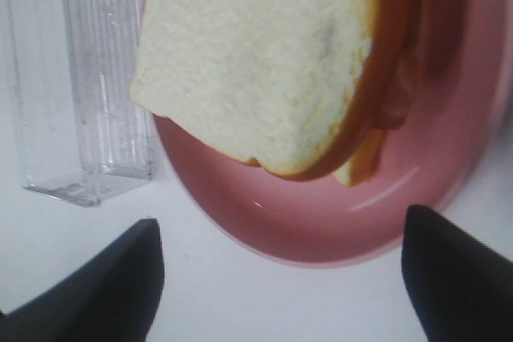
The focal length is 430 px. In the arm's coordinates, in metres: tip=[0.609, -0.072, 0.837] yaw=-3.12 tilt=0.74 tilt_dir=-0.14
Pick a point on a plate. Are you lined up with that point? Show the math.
Plate: pixel (320, 222)
Where the gripper would land if lowered vertically: (411, 165)
Error right in the picture ≈ -0.040 m
Error up in the picture ≈ -0.037 m
Picture right, in the arm's axes = (cos(yaw), sin(yaw)) = (cos(-3.12), sin(-3.12)) = (-1.000, -0.022)
Picture up, in the arm's axes = (-sin(yaw), cos(yaw)) = (0.022, -1.000)
Move = error right × picture right + error up × picture up = -0.040 × (-1.000, -0.022) + (-0.037) × (0.022, -1.000) = (0.039, 0.038) m
Target = tip + move = (0.609, -0.072) + (0.039, 0.038) = (0.648, -0.034) m
Distance to move = √(0.039² + 0.038²) = 0.054 m
Lined up (within 0.02 m)? 0.054 ≥ 0.02, so no
